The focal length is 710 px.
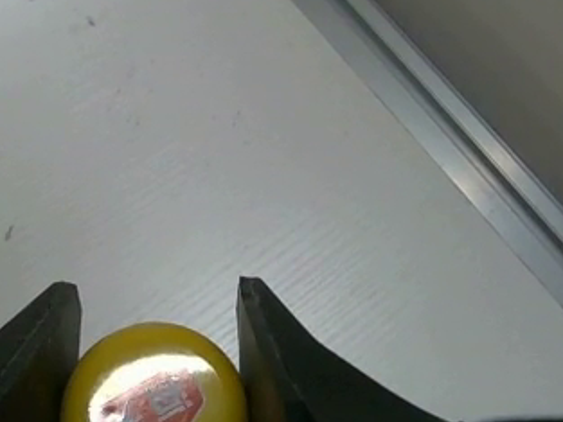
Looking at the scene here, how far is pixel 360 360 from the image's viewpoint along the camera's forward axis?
1.040 ft

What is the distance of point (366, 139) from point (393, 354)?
0.104m

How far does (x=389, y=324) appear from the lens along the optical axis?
0.324 meters

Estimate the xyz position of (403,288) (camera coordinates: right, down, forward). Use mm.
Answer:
(54, 35, 330)

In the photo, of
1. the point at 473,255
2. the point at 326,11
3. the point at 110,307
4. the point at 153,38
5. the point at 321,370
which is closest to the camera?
the point at 321,370

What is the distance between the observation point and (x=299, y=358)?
3.92 inches

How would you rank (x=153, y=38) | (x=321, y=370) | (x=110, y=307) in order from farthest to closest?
(x=153, y=38) > (x=110, y=307) > (x=321, y=370)

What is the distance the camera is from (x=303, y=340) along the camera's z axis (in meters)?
0.109

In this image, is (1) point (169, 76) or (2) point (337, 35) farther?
(2) point (337, 35)

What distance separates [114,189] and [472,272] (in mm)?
170

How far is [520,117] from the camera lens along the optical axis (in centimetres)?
37.3

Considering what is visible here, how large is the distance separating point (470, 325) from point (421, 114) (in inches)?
4.32

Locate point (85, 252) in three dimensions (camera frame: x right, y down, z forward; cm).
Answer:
(-9.1, 1.9, 32.0)

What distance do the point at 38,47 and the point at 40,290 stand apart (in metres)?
0.130

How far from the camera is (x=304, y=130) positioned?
13.87 inches

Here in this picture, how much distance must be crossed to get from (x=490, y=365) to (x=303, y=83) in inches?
6.24

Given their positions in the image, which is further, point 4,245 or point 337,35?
point 337,35

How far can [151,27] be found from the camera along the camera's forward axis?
365 millimetres

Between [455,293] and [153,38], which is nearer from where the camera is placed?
[455,293]

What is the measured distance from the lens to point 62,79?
0.350 m

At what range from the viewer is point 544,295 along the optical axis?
0.335 metres

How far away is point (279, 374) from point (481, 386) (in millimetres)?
246

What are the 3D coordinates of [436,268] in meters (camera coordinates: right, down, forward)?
(0.069, 0.026, 0.335)
